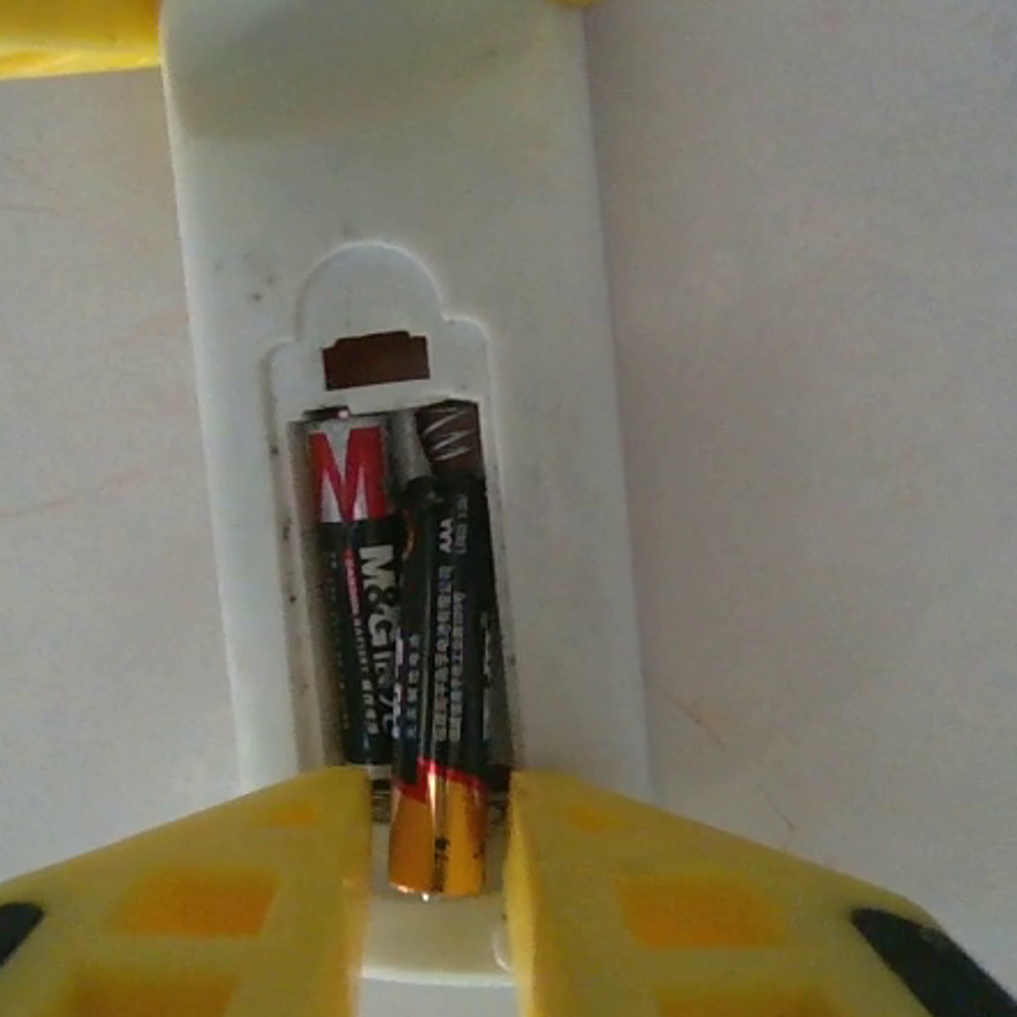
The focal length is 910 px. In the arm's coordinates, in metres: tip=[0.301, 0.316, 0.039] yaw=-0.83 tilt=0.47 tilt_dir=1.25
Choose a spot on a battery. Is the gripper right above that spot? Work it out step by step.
Battery: at (360, 530)
Spot straight below the gripper: (443, 812)
Offset right in the image ~ -0.010 m
Offset up in the image ~ 0.029 m
Image right, in the arm's axes = (cos(yaw), sin(yaw)) = (cos(-0.83), sin(-0.83)) = (0.675, -0.738)
Image up, in the arm's axes = (-sin(yaw), cos(yaw)) = (0.738, 0.675)
Move = offset right * image right + offset up * image up = -0.010 * (0.675, -0.738) + 0.029 * (0.738, 0.675) = (0.015, 0.027) m
Target = tip + move = (0.301, 0.316) + (0.015, 0.027) = (0.316, 0.343) m
Length of the move = sqrt(0.015**2 + 0.027**2) = 0.031 m
Lined up (within 0.02 m)? 0.031 >= 0.02, so no
